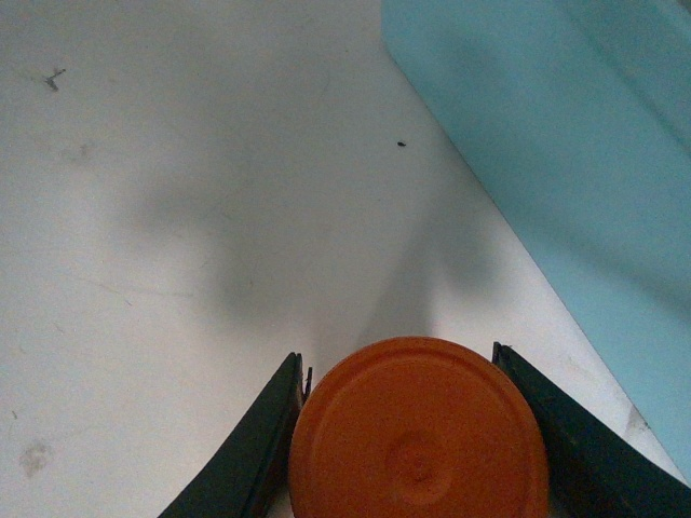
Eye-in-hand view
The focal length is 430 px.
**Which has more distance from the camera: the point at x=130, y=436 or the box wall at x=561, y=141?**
Farther: the point at x=130, y=436

